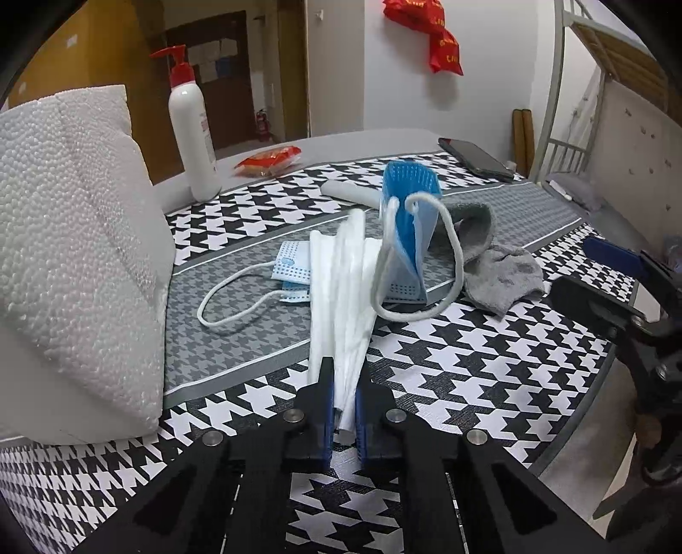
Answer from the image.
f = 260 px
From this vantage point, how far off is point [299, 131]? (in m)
2.31 metres
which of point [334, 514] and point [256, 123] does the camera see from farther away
point [256, 123]
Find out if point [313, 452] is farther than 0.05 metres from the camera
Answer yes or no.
yes
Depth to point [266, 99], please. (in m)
2.61 metres
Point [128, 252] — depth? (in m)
0.11 metres
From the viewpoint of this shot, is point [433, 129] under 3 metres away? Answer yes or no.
yes
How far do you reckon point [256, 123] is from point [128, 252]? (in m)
3.76 metres
